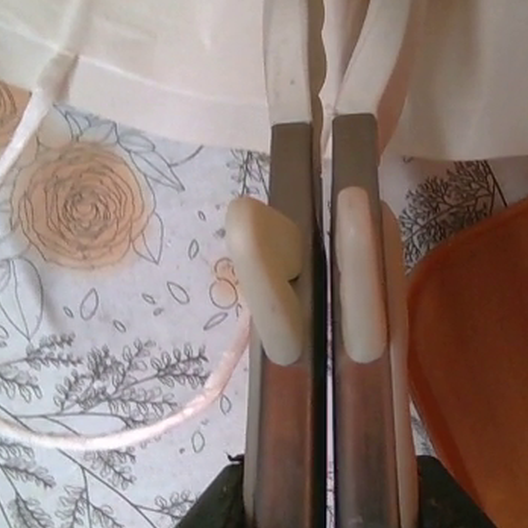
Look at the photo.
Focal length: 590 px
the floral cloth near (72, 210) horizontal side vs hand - Left.
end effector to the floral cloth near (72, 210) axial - 10cm.
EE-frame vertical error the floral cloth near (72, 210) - Up by 1cm.
